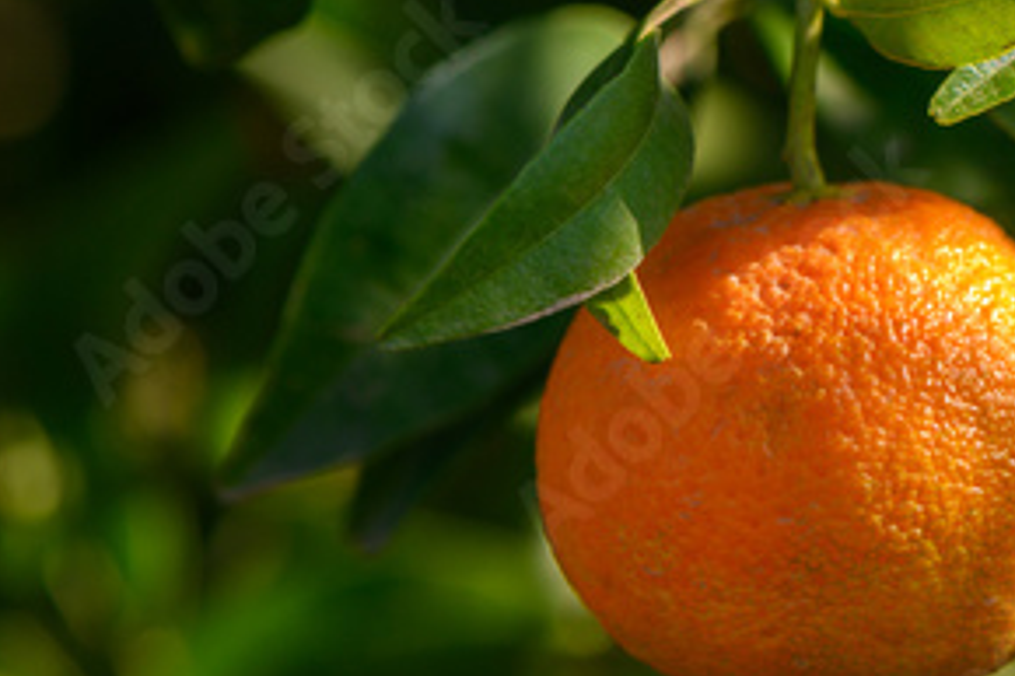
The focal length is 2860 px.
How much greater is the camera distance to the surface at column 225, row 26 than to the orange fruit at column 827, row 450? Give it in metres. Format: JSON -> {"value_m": 0.060}
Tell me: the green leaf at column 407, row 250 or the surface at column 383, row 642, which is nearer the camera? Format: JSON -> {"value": "green leaf at column 407, row 250"}
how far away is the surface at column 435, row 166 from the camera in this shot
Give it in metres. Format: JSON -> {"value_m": 0.363}
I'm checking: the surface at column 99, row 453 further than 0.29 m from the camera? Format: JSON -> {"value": true}
